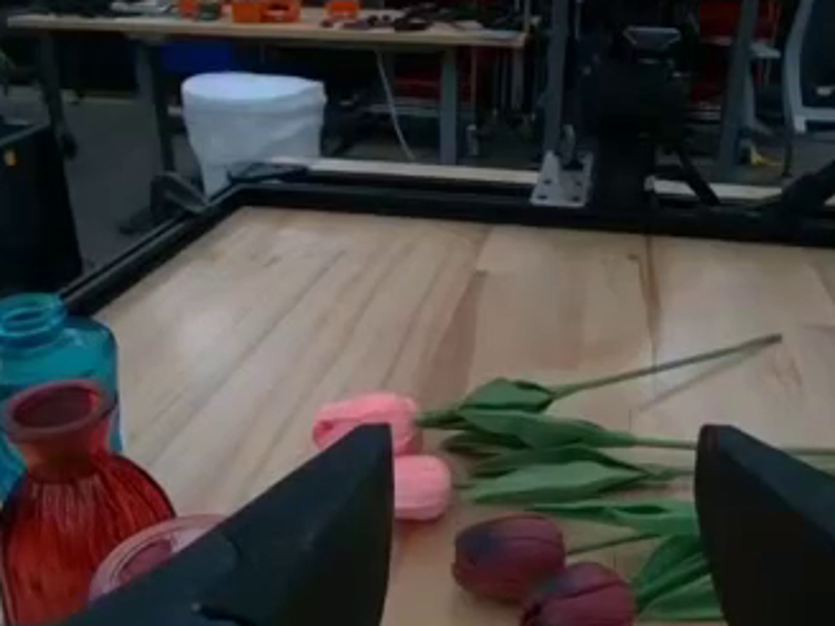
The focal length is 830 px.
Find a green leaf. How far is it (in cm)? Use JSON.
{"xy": [553, 482], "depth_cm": 40.7}
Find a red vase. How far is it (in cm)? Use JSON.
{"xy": [82, 500], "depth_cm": 27.6}
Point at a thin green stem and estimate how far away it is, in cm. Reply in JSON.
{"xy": [632, 538], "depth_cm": 38.2}
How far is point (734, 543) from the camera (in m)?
0.10
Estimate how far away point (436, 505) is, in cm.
38.3
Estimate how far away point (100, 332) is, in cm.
38.2
